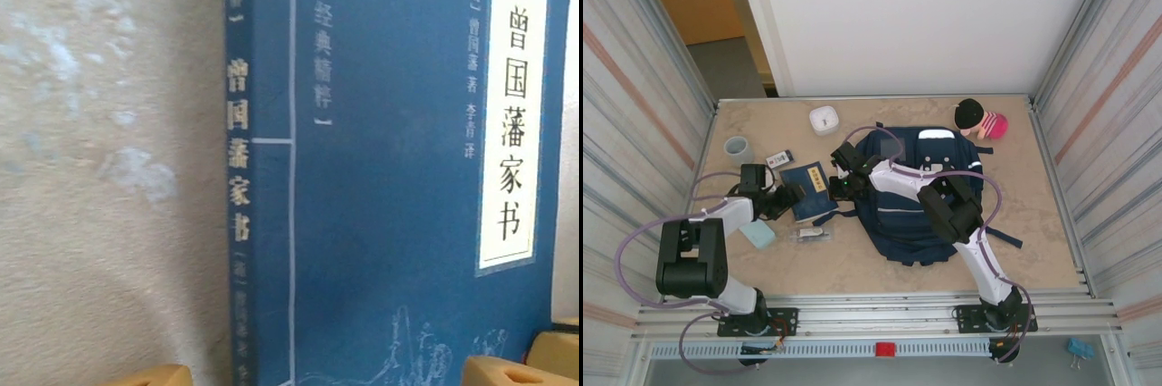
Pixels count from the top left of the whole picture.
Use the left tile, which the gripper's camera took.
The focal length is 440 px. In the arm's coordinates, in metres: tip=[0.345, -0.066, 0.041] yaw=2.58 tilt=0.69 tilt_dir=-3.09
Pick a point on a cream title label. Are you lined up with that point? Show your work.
Cream title label: at (515, 107)
Where the gripper would land if lowered straight down: (301, 364)
Gap right in the picture: about 0.081 m
Gap up in the picture: about 0.066 m
Picture right, in the arm's axes = (cos(yaw), sin(yaw)) = (cos(2.58), sin(2.58)) = (-0.846, 0.533)
Picture up, in the arm's axes = (-sin(yaw), cos(yaw)) = (-0.533, -0.846)
Move = gap right * picture right + gap up * picture up = 0.081 * (-0.846, 0.533) + 0.066 * (-0.533, -0.846) = (-0.104, -0.013) m
New position = tip + move = (0.345, -0.066) + (-0.104, -0.013) = (0.241, -0.079) m
Distance to move = sqrt((-0.104)^2 + (-0.013)^2) = 0.105 m
Lined up (within 0.02 m)? 0.105 >= 0.02, so no
